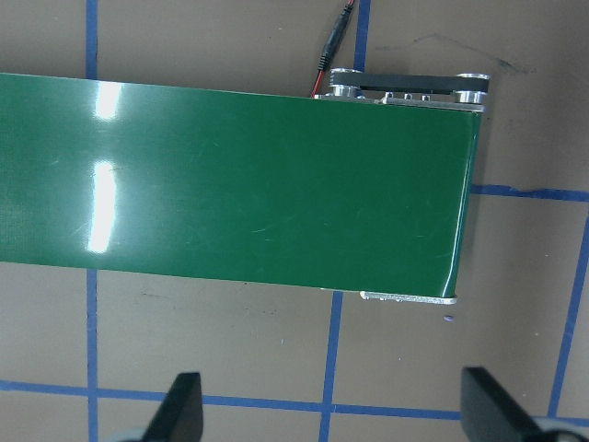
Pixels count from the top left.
distance camera the point at [558, 413]
Answer in a sentence.

From where the picture was taken, the point at [558, 413] is about 17.7 in away.

I want to know how far the conveyor seen at [229, 194] is from the camera. Answer in a sentence.

The distance from the camera to the conveyor seen at [229, 194] is 13.5 in.

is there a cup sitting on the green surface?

no, it's empty.

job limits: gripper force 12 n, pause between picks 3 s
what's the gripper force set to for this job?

the gripper force is set to 12 n.

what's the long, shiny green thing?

it looks like a small conveyor with a green belt.

Estimate how far from the lens the point at [53, 227] is. Answer in a sentence.

Seen from the camera, the point at [53, 227] lies at a depth of 13.7 in.

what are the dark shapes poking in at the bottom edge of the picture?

they look like the blurry tips of the gripper's fingers.

